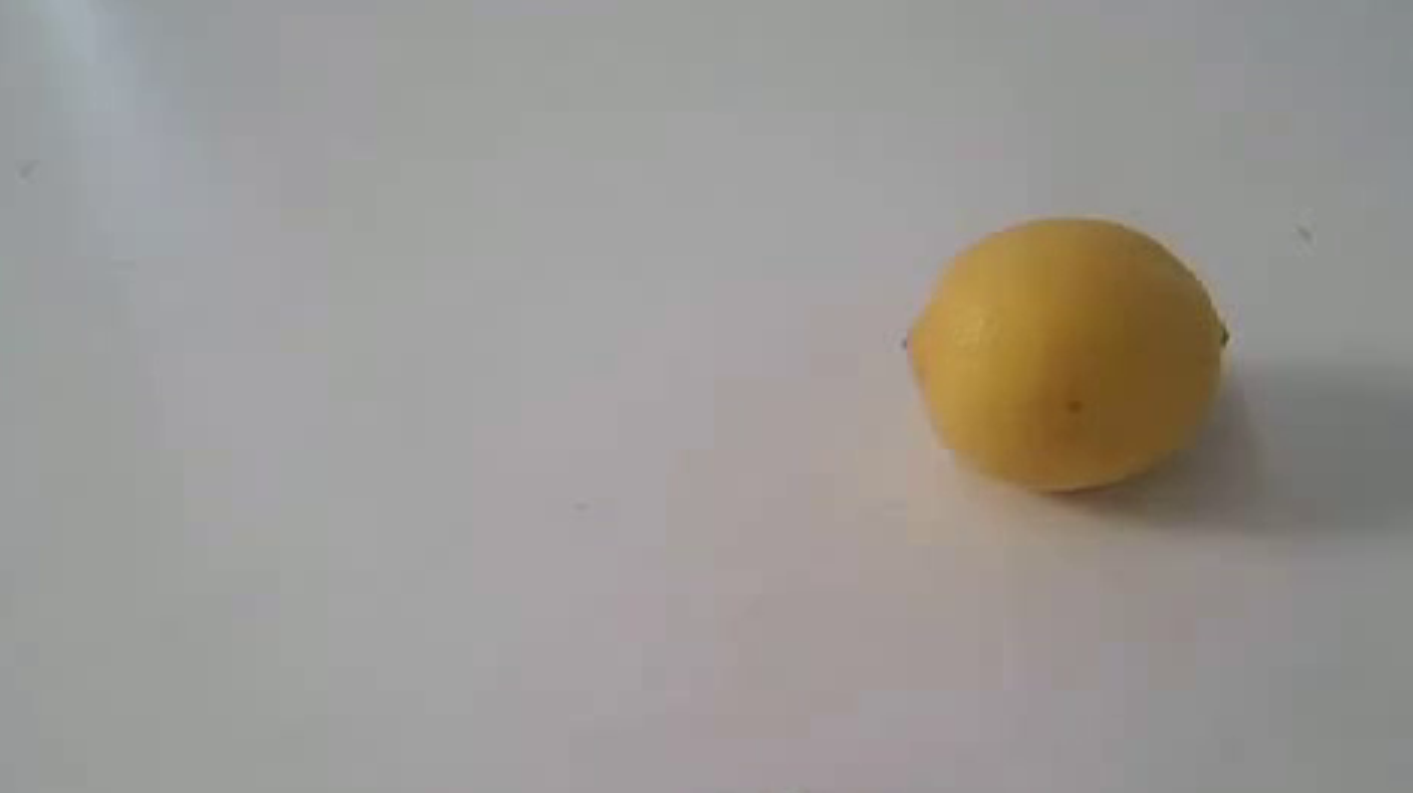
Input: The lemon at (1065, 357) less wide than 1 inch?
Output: no
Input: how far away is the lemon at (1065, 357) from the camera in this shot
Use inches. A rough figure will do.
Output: 11
